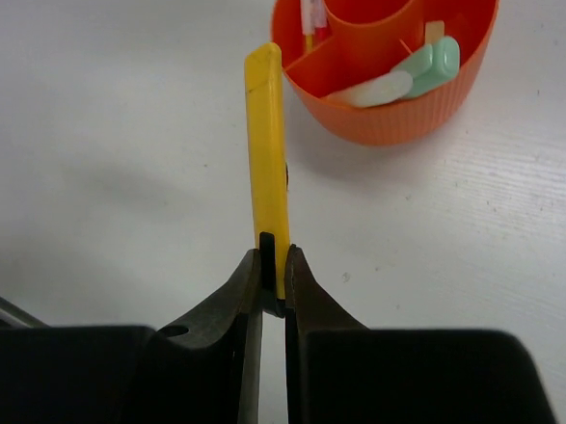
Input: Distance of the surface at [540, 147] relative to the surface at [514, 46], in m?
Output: It comes to 0.089 m.
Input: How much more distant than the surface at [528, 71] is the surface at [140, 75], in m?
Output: The surface at [140, 75] is 0.135 m farther back.
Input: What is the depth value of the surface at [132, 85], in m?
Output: It's 0.434 m away.
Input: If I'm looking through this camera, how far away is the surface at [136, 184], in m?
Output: The surface at [136, 184] sits about 0.406 m away.
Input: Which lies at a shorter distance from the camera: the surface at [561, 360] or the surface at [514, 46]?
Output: The surface at [561, 360] is closer to the camera.
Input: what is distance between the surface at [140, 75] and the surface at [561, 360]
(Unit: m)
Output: The distance is about 0.473 m.
